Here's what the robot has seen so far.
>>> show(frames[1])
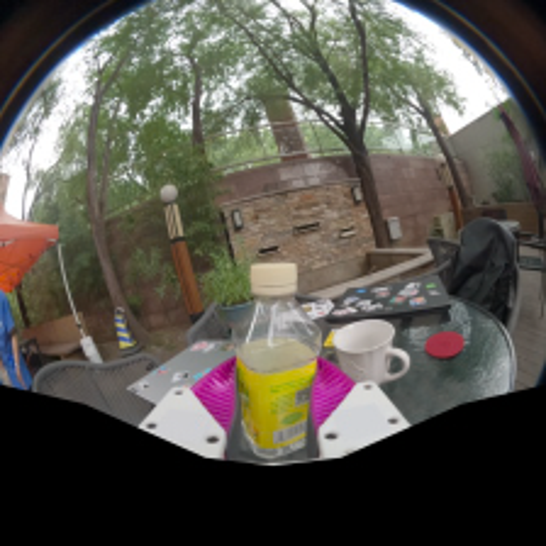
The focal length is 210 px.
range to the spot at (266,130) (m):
2.96
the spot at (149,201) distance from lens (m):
2.48
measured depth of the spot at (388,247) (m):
3.61
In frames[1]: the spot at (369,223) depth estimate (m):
3.59
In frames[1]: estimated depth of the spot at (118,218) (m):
2.40
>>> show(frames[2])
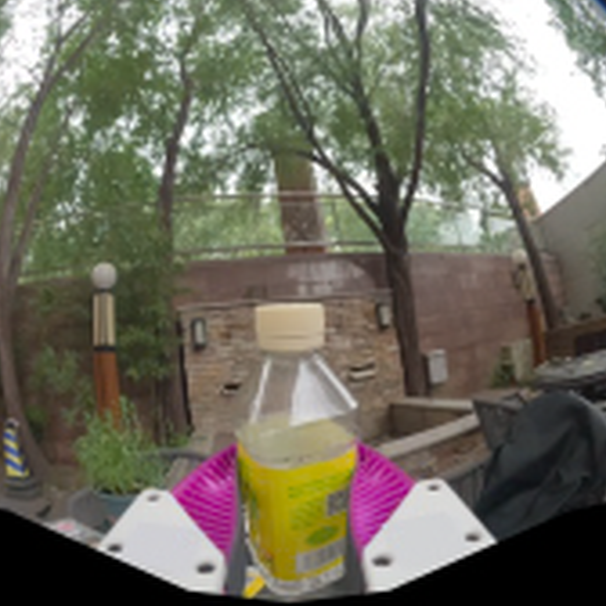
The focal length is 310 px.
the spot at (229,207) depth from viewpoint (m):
3.36
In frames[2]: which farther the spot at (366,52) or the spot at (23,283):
spot at (366,52)
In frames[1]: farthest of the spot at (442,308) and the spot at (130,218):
spot at (130,218)
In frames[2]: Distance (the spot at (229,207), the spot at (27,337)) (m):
2.67
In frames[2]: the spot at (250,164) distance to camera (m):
3.32
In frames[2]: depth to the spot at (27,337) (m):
2.26
